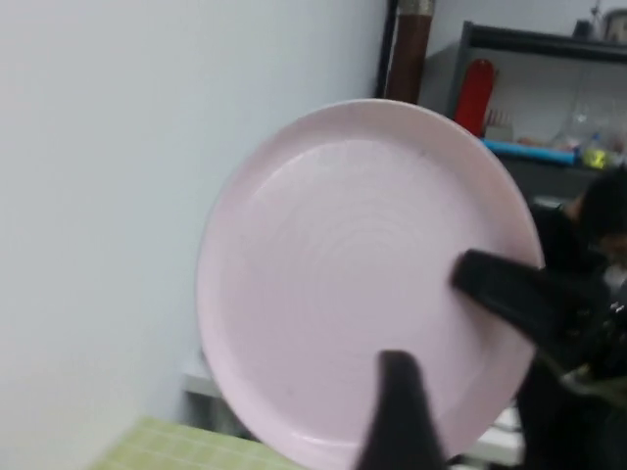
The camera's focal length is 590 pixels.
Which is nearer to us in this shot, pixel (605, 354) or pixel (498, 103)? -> pixel (605, 354)
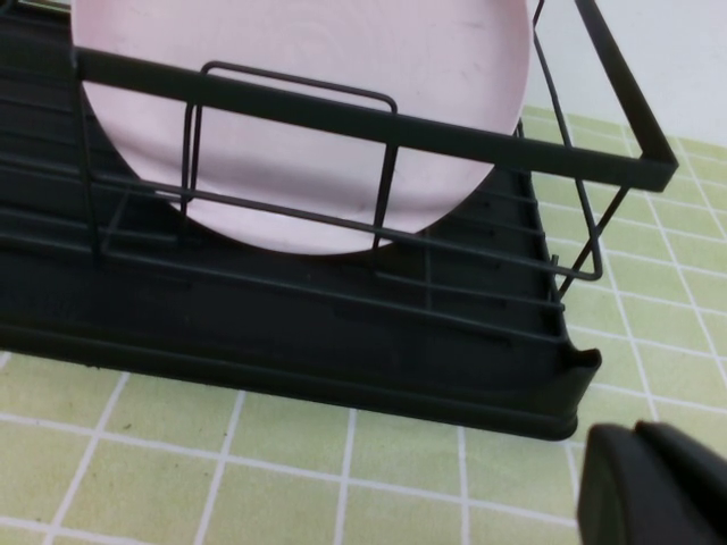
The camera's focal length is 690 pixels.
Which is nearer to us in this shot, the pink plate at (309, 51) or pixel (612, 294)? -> the pink plate at (309, 51)
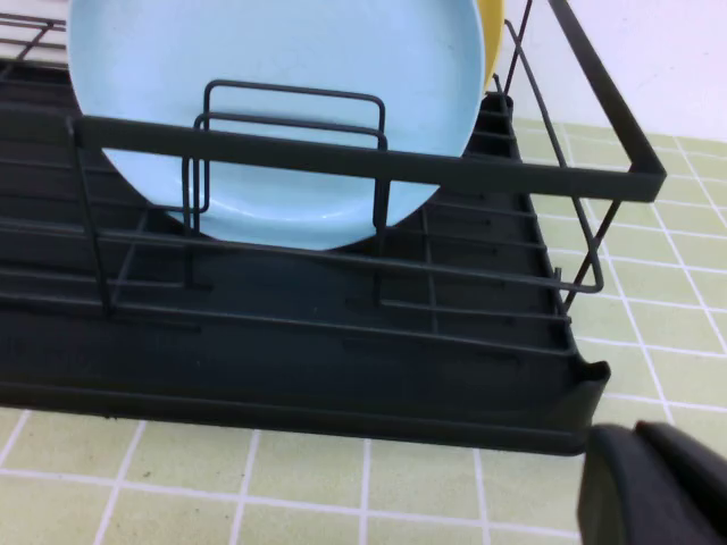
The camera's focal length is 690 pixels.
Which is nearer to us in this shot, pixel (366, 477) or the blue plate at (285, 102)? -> pixel (366, 477)
